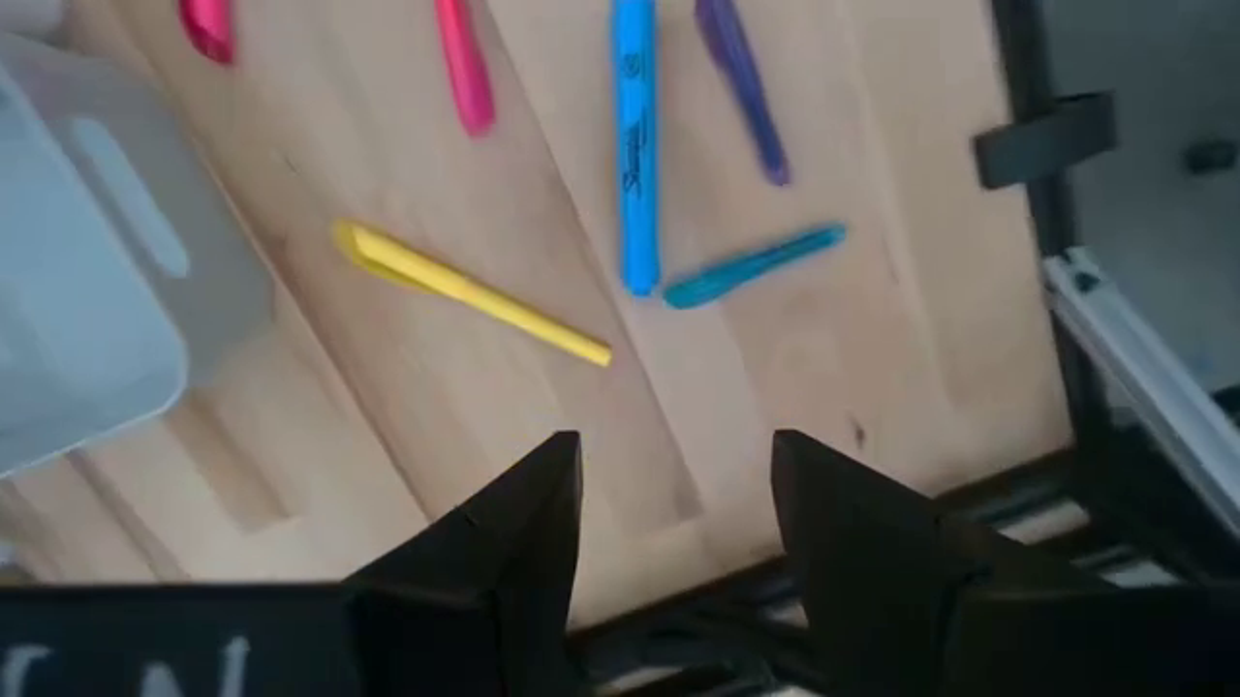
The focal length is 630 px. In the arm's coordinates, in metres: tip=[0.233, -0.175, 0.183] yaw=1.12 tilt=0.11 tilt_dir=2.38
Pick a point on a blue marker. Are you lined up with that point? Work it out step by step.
Blue marker: pixel (634, 39)
Going straight down, the gripper lands at: (634, 297)
Offset right in the picture ≈ -0.001 m
Offset up in the picture ≈ 0.107 m
Picture right, in the arm's axes = (cos(yaw), sin(yaw)) = (cos(1.12), sin(1.12)) = (0.436, 0.900)
Picture up, in the arm's axes = (-sin(yaw), cos(yaw)) = (-0.900, 0.436)
Move = offset right × picture right + offset up × picture up = -0.001 × (0.436, 0.900) + 0.107 × (-0.900, 0.436) = (-0.097, 0.046) m
New position = tip + move = (0.233, -0.175) + (-0.097, 0.046) = (0.136, -0.129) m
Length of the move = √((-0.097)² + 0.046²) = 0.107 m
Lined up (within 0.02 m)? 0.107 ≥ 0.02, so no
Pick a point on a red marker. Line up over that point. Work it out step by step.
Red marker: pixel (462, 55)
Going straight down, the gripper lands at: (634, 297)
Offset right in the picture ≈ -0.071 m
Offset up in the picture ≈ 0.103 m
Picture right, in the arm's axes = (cos(yaw), sin(yaw)) = (cos(1.12), sin(1.12)) = (0.436, 0.900)
Picture up, in the arm's axes = (-sin(yaw), cos(yaw)) = (-0.900, 0.436)
Move = offset right × picture right + offset up × picture up = -0.071 × (0.436, 0.900) + 0.103 × (-0.900, 0.436) = (-0.124, -0.019) m
New position = tip + move = (0.233, -0.175) + (-0.124, -0.019) = (0.109, -0.194) m
Length of the move = √((-0.124)² + (-0.019)²) = 0.125 m
Lined up to begin with (within 0.02 m)? 0.125 ≥ 0.02, so no
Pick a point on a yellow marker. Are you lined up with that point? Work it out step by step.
Yellow marker: pixel (376, 252)
Going straight down, the gripper lands at: (634, 297)
Offset right in the picture ≈ -0.116 m
Offset up in the picture ≈ 0.023 m
Picture right, in the arm's axes = (cos(yaw), sin(yaw)) = (cos(1.12), sin(1.12)) = (0.436, 0.900)
Picture up, in the arm's axes = (-sin(yaw), cos(yaw)) = (-0.900, 0.436)
Move = offset right × picture right + offset up × picture up = -0.116 × (0.436, 0.900) + 0.023 × (-0.900, 0.436) = (-0.071, -0.094) m
New position = tip + move = (0.233, -0.175) + (-0.071, -0.094) = (0.162, -0.269) m
Length of the move = √((-0.071)² + (-0.094)²) = 0.118 m
Lined up (within 0.02 m)? 0.118 ≥ 0.02, so no
